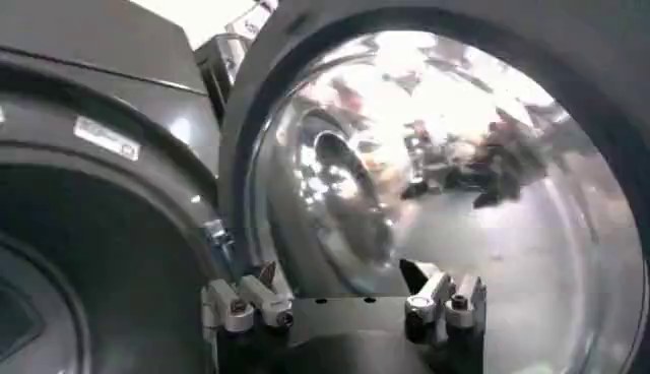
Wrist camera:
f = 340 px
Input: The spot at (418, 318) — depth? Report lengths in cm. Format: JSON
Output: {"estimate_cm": 13.0}
